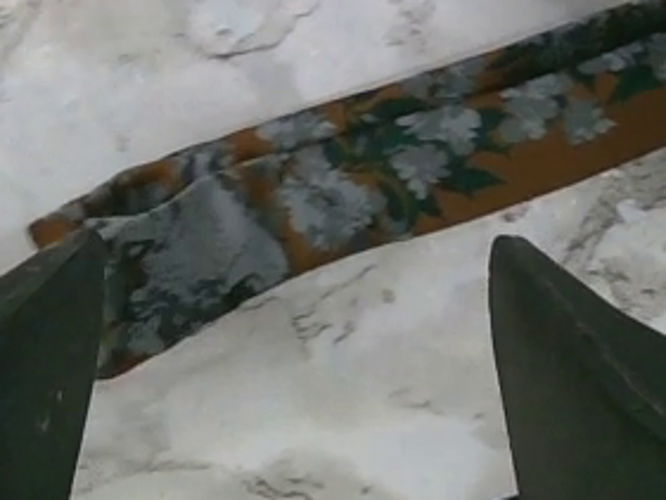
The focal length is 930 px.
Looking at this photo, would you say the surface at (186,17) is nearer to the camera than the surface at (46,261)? no
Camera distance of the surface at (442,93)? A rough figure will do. roughly 0.25 m
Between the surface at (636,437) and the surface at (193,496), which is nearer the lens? the surface at (636,437)
